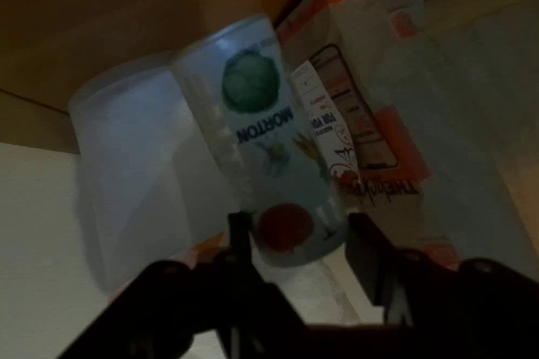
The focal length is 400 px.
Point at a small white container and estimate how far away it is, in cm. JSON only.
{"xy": [266, 144], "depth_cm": 14.7}
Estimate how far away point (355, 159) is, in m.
0.35
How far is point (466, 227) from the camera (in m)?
0.30
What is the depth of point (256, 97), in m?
0.14
